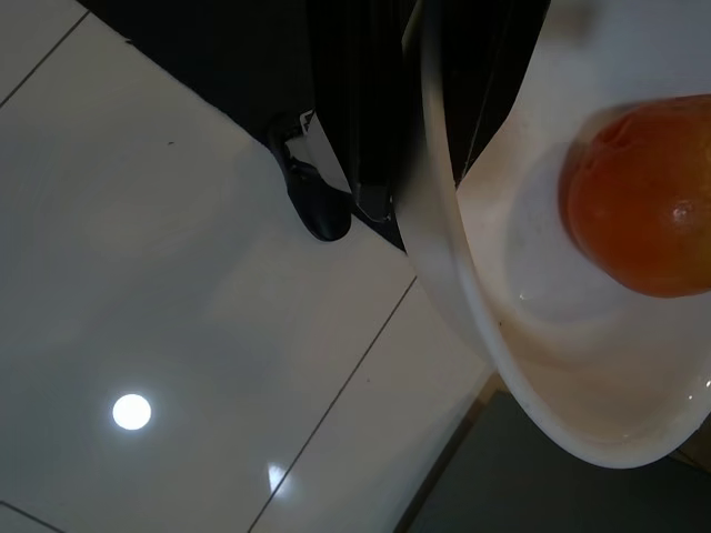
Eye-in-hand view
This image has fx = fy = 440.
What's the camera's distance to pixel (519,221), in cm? 13.1 centimetres.
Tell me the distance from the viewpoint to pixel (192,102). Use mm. 548 millimetres.
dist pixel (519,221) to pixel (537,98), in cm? 3.6 centimetres.
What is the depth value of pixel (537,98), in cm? 12.8 centimetres.
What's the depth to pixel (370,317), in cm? 64.1 centimetres.
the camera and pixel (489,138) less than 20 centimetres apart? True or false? True.
